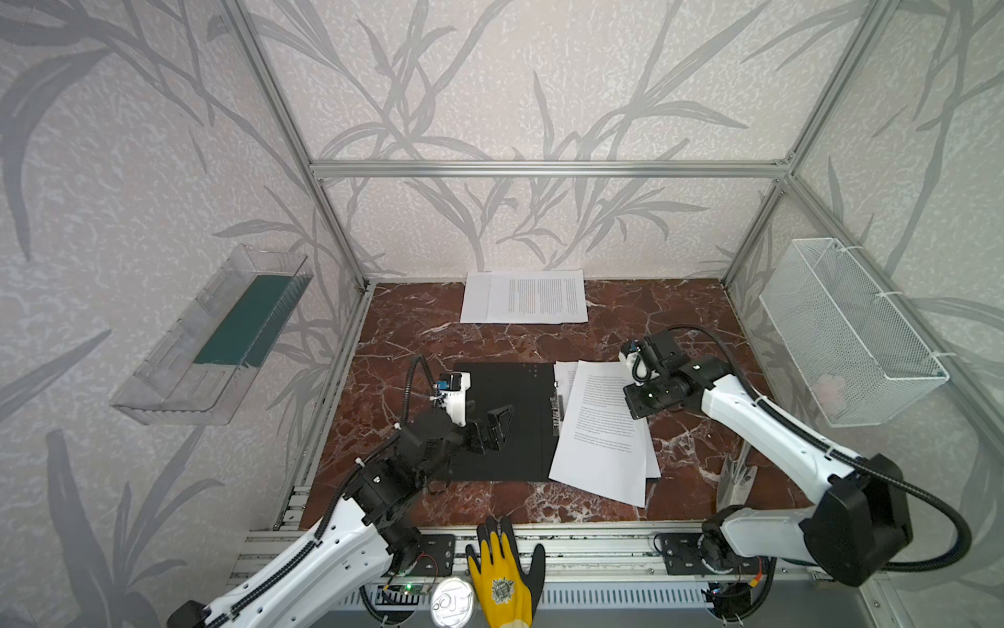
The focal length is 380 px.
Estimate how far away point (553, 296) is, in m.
1.197
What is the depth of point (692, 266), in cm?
125.3
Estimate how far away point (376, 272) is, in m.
1.247
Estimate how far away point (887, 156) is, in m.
0.736
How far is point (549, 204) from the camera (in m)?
1.075
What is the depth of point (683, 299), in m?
1.201
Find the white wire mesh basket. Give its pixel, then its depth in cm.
(867, 365), 62.9 cm
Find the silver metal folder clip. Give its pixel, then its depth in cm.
(555, 401), 96.0 cm
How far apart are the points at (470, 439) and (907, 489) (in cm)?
55.8
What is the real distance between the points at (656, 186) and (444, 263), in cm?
66.8
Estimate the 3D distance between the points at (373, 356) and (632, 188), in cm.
83.9
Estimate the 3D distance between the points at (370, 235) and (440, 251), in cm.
20.4
